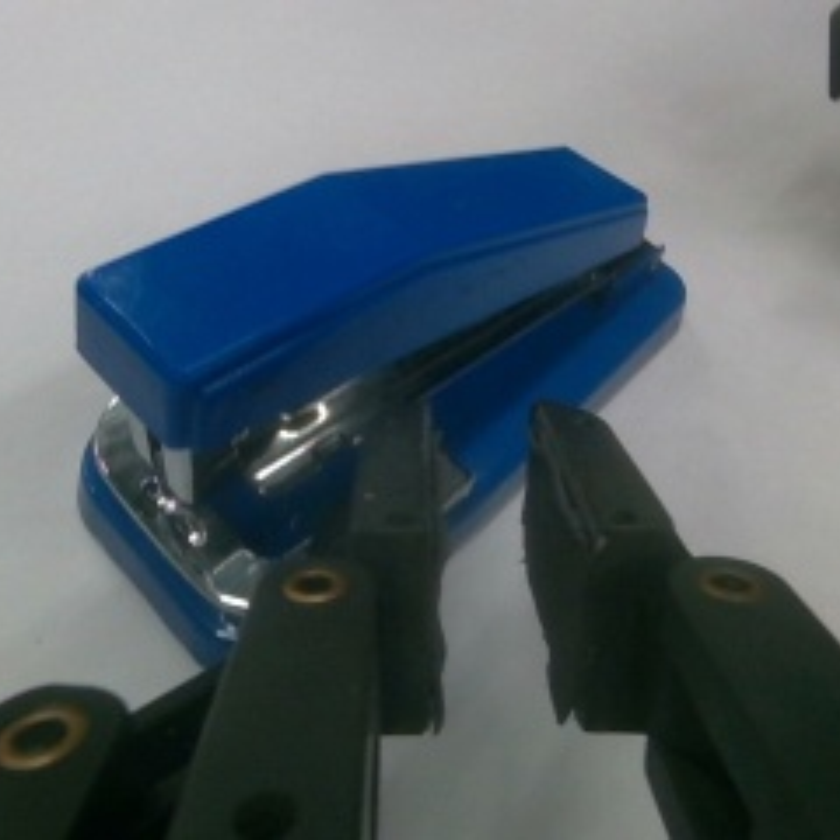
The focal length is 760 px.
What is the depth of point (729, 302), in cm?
19.2
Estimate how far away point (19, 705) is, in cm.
6.0
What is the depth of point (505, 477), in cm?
14.1
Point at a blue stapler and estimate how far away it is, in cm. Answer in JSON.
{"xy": [453, 285], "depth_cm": 11.3}
